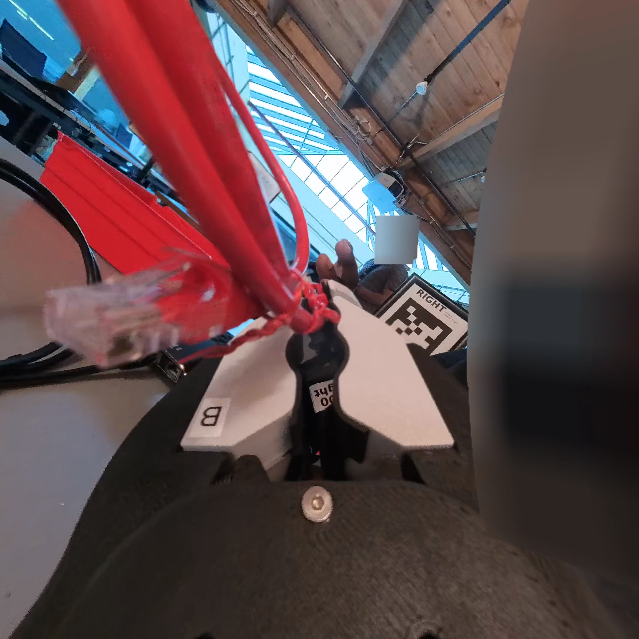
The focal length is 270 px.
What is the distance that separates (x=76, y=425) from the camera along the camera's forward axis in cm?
16.1

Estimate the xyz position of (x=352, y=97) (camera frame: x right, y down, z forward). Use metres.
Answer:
(0.472, -3.128, 3.780)

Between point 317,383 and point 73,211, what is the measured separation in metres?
0.427

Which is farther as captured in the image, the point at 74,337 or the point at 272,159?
the point at 272,159

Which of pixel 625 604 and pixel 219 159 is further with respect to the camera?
pixel 625 604

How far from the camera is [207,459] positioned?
0.061 m

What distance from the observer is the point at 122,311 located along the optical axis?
55 mm

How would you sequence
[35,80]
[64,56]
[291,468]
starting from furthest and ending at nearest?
[64,56]
[35,80]
[291,468]

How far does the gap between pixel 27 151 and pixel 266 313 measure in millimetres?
3708

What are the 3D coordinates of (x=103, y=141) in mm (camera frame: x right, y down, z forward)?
(-2024, -1663, 2510)

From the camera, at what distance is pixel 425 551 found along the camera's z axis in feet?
0.143

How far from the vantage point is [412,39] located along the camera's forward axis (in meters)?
2.646

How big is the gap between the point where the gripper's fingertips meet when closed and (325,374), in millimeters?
127

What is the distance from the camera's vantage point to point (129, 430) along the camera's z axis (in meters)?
0.183

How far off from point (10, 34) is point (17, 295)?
163.87 inches

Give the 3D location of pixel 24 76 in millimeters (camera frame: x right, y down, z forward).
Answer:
(-1953, -1609, 1772)

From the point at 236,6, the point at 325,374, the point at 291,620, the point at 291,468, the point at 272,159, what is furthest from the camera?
the point at 236,6

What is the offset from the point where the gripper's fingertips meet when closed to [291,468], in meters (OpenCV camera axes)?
(-0.022, 0.129, 0.071)

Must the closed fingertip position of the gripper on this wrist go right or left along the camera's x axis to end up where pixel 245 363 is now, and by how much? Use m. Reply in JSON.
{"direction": "left", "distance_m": 0.023}

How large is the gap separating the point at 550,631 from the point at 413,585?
1.8cm

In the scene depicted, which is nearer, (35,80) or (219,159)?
(219,159)

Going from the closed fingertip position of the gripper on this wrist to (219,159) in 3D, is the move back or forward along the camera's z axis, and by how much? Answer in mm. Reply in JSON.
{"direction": "back", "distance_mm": 95}

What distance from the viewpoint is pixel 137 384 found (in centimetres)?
22.4

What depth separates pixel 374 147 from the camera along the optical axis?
404.5 centimetres

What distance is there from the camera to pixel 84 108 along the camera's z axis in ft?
6.835

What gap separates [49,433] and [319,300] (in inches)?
6.56

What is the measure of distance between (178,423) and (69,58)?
630.8cm
